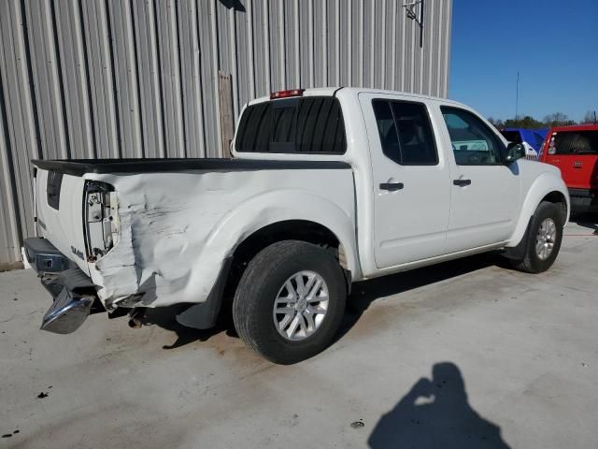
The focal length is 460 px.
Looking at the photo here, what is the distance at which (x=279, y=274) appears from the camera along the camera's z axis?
298 cm

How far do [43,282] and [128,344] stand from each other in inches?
35.3

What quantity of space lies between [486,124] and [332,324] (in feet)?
8.72

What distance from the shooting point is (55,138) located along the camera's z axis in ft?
18.9

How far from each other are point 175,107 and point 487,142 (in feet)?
14.1

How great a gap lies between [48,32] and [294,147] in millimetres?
3776

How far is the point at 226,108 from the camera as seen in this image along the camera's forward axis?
7066 millimetres

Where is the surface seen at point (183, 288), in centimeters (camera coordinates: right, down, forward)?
(-69, 38, 275)

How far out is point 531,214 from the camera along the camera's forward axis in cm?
498

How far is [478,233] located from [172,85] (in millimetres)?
4639

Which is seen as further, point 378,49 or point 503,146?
point 378,49

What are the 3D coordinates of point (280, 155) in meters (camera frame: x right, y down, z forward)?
(-0.16, -0.61, 4.05)

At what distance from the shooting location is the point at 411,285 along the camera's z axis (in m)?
5.00

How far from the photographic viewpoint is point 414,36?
1008 cm

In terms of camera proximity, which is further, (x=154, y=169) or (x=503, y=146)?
(x=503, y=146)

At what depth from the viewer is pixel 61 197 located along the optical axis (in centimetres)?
289

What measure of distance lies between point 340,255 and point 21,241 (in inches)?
173

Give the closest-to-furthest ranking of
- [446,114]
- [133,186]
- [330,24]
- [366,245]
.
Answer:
[133,186] → [366,245] → [446,114] → [330,24]

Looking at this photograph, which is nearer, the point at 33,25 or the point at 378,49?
the point at 33,25

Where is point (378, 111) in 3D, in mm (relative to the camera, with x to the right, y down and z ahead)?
(638, -900, 3666)

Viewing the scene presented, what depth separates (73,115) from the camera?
5.85 metres

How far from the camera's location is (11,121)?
18.0 ft

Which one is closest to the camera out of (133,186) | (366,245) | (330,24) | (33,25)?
(133,186)
